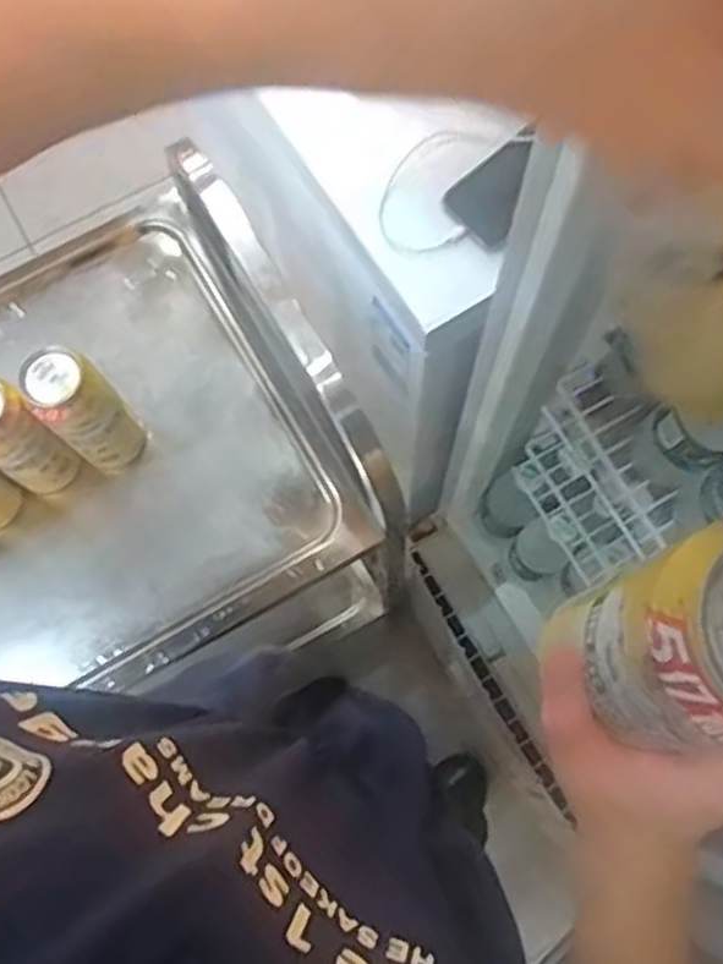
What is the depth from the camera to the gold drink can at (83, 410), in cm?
80.4
